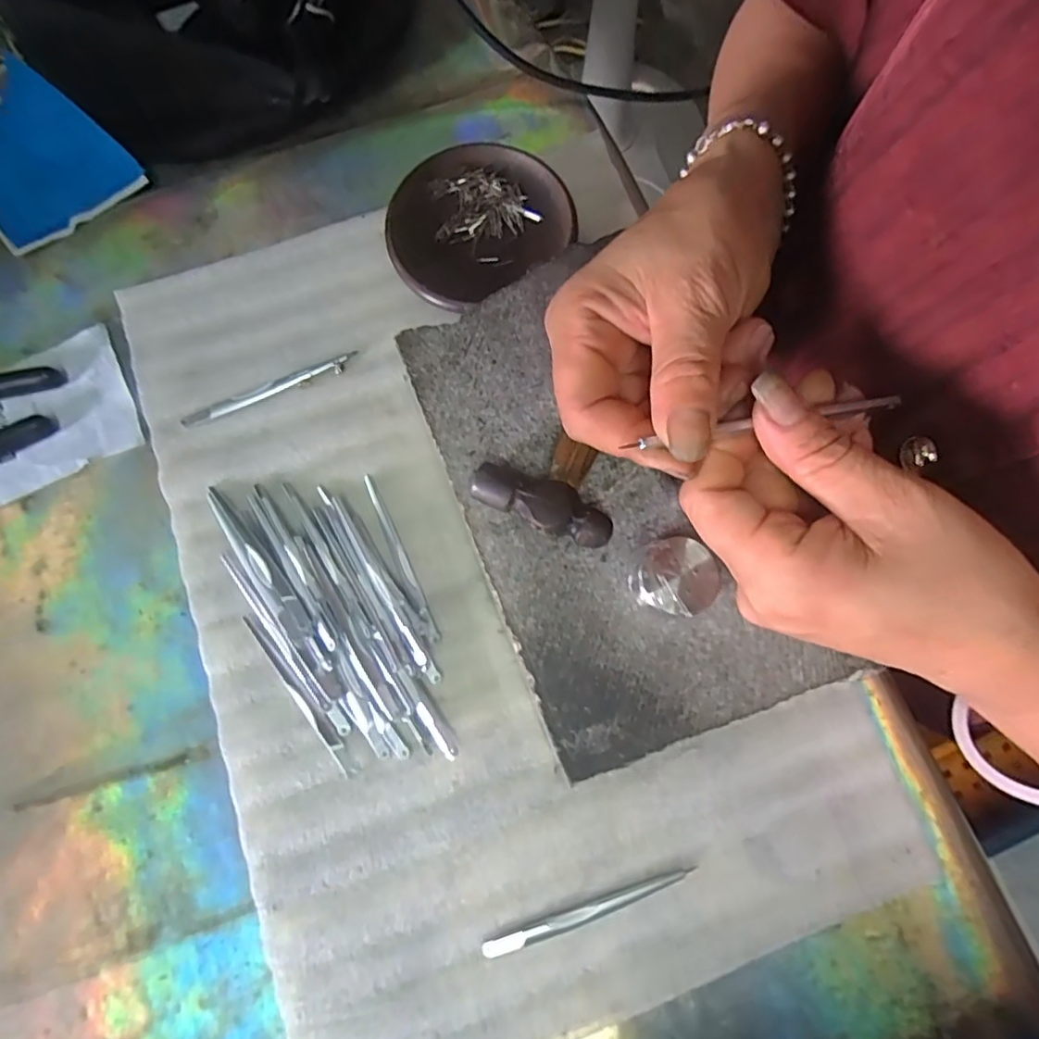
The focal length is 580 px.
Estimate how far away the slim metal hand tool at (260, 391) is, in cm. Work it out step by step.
Edge pixels: (181, 422), (358, 355)
Physical size across the view ≈ 11.2 cm
Size in the image = √((358 − 181)² + (422 − 355)²) = 189 px
Distance from the camera = focal length × physical size ÷ size in the image = 580 × 11.2 ÷ 189 = 34.4 cm
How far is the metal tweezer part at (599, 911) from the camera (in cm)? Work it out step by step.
Edge pixels: (482, 953), (692, 870)
Physical size across the view ≈ 11.0 cm
Size in the image = √((692 − 482)² + (953 − 870)²) = 226 px
Distance from the camera = focal length × physical size ÷ size in the image = 580 × 11.0 ÷ 226 = 28.2 cm
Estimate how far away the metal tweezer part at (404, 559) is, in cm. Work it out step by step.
Edge pixels: (364, 475), (435, 642)
Physical size across the view ≈ 10.0 cm
Size in the image = √((435 − 364)² + (642 − 475)²) = 181 px
Distance from the camera = focal length × physical size ÷ size in the image = 580 × 10.0 ÷ 181 = 32.0 cm
